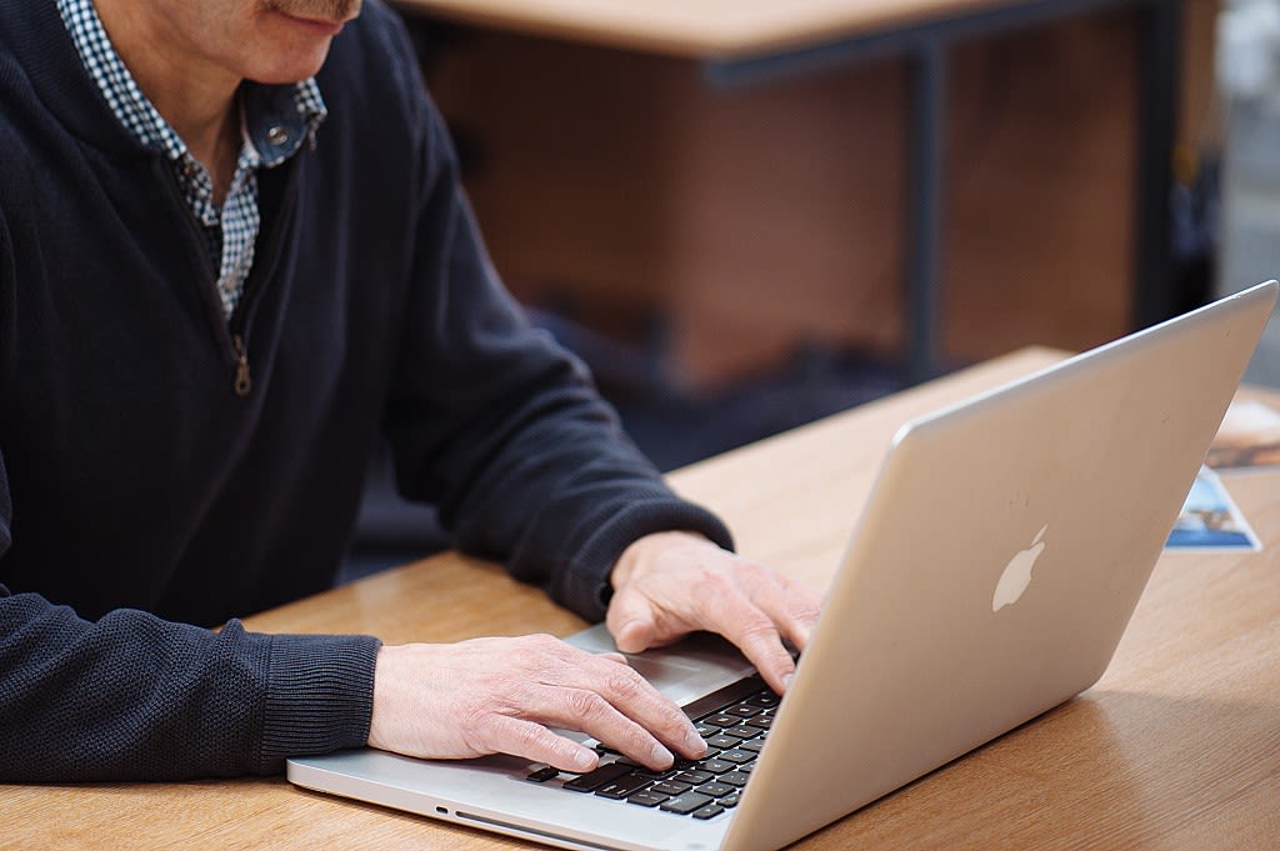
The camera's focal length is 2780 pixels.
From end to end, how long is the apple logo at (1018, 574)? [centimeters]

5.4

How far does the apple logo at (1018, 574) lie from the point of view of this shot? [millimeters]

1466

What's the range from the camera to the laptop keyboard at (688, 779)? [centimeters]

152.0

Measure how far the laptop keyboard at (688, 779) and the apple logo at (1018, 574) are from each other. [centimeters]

21.5

